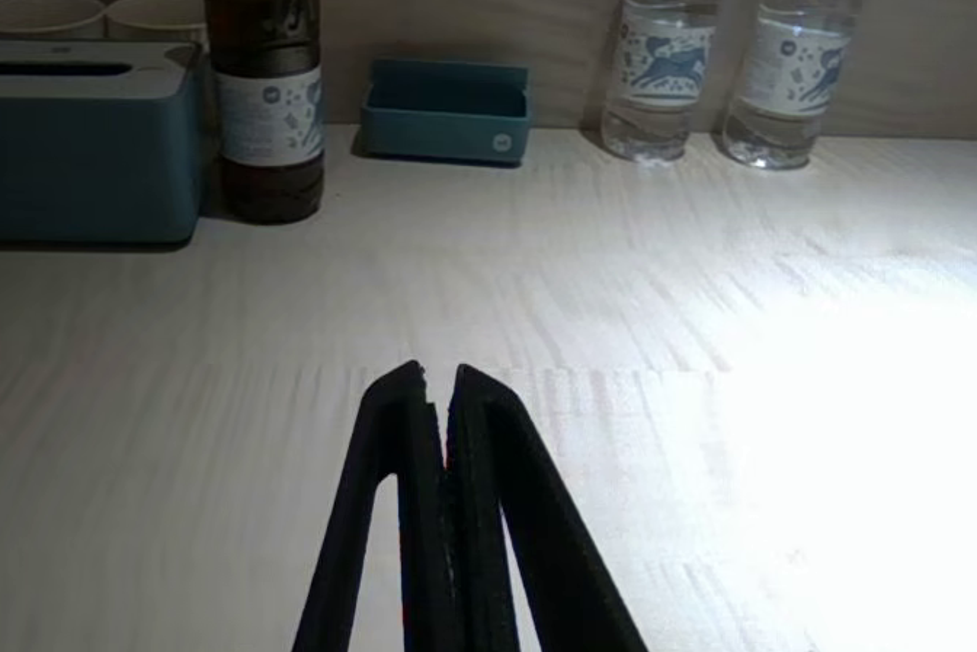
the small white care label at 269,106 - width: 5.9 centimetres
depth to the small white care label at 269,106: 54.0 centimetres
